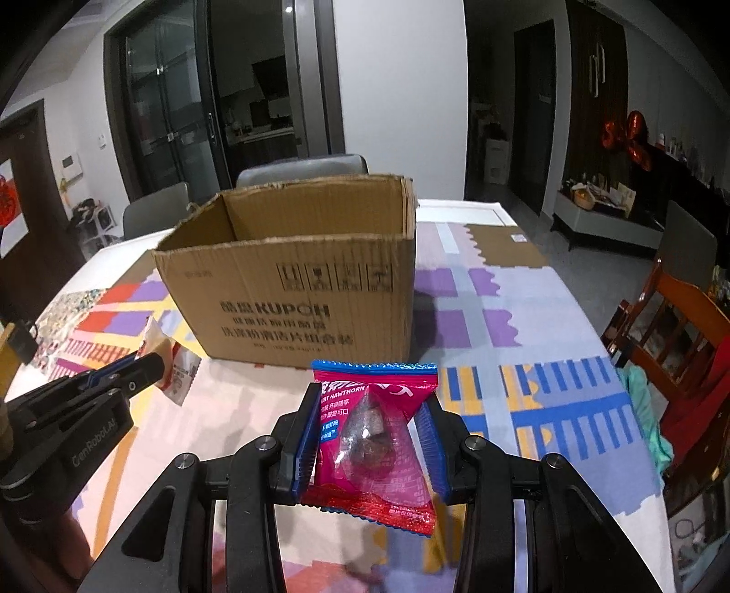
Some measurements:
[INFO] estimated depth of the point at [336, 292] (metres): 0.202
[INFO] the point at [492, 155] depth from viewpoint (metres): 2.747
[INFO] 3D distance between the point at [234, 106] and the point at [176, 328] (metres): 3.906
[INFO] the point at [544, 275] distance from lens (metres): 0.378
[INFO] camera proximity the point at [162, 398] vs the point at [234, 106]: point at [162, 398]
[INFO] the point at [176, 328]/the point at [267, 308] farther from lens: point at [176, 328]
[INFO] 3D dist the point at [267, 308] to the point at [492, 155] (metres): 3.520
